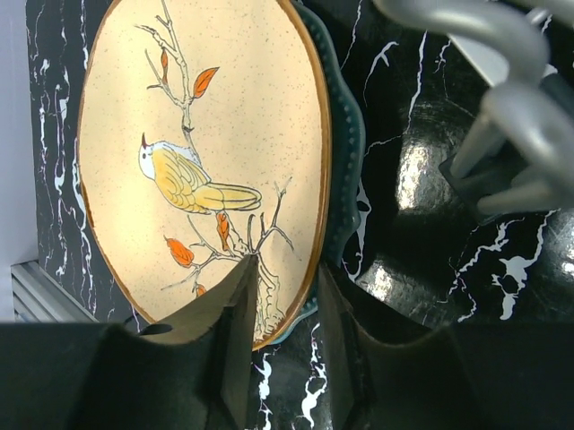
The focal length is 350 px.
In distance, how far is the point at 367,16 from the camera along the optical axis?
0.489ft

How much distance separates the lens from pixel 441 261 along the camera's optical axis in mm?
147

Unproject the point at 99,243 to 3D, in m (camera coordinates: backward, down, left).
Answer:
(-0.239, 0.017, 0.131)

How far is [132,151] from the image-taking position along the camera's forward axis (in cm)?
21.9

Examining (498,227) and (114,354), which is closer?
(114,354)

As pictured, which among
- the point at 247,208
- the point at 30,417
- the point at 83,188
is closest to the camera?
the point at 30,417

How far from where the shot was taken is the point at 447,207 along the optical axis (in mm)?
143

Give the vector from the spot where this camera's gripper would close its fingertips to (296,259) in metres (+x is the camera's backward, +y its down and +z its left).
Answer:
(-0.005, -0.002, -0.004)

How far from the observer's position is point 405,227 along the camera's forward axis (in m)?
0.154

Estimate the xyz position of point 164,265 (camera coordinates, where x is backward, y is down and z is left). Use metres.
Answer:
(-0.217, 0.029, 0.078)

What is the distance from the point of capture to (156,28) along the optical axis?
7.32 inches

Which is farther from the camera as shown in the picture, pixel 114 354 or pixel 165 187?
pixel 165 187

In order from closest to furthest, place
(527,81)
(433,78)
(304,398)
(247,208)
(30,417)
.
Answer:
(30,417) < (527,81) < (433,78) < (247,208) < (304,398)

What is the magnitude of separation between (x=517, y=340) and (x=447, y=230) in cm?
11.9

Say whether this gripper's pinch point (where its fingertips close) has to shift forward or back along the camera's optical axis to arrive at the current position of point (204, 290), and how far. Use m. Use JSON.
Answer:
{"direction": "forward", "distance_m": 0.051}

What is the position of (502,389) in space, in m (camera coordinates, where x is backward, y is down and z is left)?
(-0.030, 0.015, -0.018)

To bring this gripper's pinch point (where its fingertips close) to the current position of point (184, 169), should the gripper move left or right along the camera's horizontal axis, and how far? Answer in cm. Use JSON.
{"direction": "left", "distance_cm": 5.9}

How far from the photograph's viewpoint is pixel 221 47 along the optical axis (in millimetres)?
166

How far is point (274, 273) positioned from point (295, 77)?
86 millimetres

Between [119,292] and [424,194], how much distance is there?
0.910ft

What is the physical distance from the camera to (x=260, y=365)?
0.222 meters

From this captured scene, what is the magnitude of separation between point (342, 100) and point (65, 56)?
290mm

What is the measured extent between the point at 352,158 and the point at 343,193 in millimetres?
14

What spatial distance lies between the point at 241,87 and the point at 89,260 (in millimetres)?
265

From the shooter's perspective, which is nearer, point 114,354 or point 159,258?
point 114,354

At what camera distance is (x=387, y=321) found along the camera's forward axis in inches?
3.13

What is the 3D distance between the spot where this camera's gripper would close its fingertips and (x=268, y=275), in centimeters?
2.1
